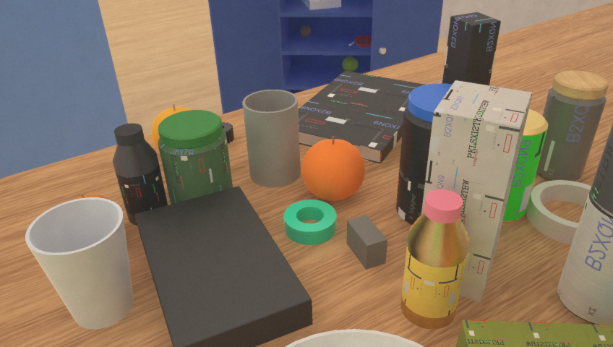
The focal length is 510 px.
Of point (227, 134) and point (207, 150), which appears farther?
point (227, 134)

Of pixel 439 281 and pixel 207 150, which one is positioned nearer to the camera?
pixel 439 281

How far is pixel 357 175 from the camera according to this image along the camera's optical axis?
1.979ft

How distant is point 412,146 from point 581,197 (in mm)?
240

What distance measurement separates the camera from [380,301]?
0.495 meters

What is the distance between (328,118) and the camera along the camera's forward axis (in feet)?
2.566

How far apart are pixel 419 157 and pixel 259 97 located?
237 millimetres

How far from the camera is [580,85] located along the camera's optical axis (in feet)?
1.939

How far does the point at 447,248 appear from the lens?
41.6 centimetres

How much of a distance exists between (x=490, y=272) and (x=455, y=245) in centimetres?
13.4

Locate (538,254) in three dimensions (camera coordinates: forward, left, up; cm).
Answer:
(54.5, -25.0, -8.7)

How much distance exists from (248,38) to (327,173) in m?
1.556

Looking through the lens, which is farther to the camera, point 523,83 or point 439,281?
point 523,83

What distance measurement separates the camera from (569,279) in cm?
46.7

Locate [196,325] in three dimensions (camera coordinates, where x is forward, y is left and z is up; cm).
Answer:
(43.3, 9.4, -13.0)

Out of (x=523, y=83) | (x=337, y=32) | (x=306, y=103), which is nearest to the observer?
(x=306, y=103)

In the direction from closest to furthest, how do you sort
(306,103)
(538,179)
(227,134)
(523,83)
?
(538,179) → (227,134) → (306,103) → (523,83)

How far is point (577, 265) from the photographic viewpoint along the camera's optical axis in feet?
1.484

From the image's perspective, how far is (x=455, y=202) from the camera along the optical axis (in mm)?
413

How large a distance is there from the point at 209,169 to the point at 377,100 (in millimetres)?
355

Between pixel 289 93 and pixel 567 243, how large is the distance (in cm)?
37.0

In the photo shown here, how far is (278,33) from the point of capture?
2.138 metres

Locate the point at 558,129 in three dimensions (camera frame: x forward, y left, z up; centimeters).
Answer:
(61.9, -30.7, 5.3)
